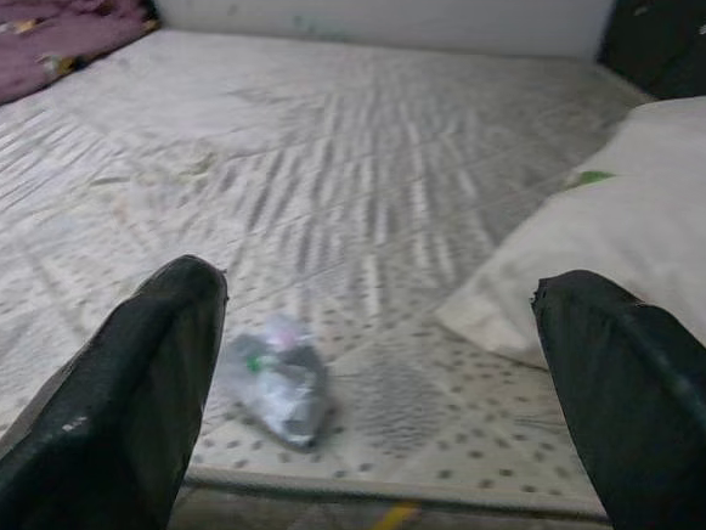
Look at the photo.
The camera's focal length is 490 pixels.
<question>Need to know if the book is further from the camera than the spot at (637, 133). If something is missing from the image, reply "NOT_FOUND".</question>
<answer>NOT_FOUND</answer>
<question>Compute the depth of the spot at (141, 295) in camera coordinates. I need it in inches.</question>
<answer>3.0</answer>
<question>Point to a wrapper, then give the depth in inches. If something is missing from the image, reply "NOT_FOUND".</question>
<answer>(276, 378), 12.7 in</answer>
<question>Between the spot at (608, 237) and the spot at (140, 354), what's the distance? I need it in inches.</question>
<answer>15.1</answer>
